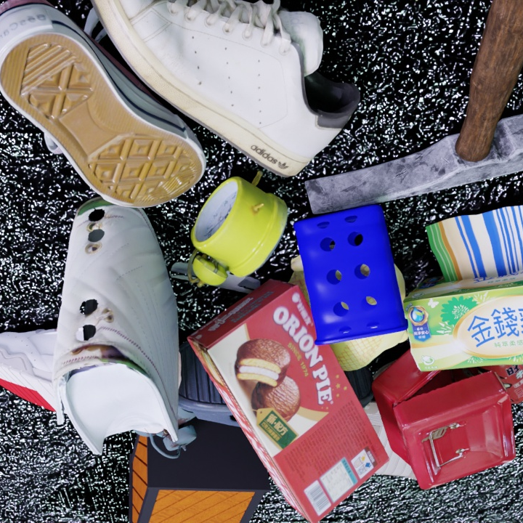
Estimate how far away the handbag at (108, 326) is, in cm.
59.7
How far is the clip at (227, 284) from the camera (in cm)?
69.0
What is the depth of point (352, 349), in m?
0.690
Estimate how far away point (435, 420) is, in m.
0.736
